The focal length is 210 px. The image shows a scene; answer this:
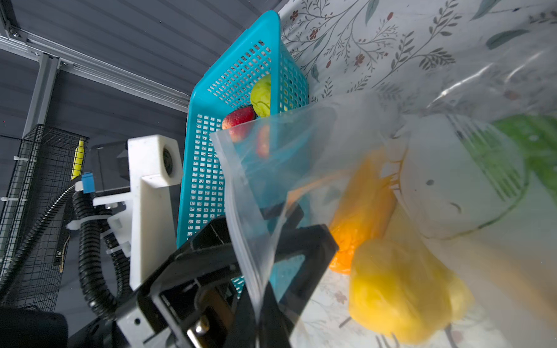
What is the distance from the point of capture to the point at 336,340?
0.846 ft

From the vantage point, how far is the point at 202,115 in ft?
1.425

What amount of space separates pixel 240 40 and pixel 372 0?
0.180 metres

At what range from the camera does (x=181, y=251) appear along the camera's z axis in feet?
0.435

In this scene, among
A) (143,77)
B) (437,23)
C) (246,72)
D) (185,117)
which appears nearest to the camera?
(437,23)

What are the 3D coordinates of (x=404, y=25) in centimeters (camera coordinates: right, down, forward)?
(14.0, -15.6, 25.0)

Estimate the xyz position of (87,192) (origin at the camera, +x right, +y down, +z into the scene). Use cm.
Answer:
(-12.3, 1.1, 12.5)

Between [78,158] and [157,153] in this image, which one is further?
[78,158]

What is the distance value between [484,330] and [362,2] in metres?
0.348

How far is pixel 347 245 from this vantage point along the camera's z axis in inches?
6.85

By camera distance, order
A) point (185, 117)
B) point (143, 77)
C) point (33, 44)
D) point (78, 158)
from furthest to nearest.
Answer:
point (185, 117), point (143, 77), point (33, 44), point (78, 158)

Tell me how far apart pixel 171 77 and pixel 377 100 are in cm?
66.5

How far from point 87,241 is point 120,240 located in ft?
0.058

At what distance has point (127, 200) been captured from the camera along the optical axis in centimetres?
12.6

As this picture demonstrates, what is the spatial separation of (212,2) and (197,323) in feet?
1.808

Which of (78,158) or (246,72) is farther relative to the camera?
(78,158)

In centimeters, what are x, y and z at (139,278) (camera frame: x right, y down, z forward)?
(-8.0, 5.6, 11.4)

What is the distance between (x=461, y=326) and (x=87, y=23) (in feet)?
2.645

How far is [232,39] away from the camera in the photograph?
0.538 meters

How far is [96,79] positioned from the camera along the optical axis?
0.583 metres

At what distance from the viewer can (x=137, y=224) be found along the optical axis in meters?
0.118

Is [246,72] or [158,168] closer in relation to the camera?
[158,168]

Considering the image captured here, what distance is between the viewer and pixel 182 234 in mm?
385
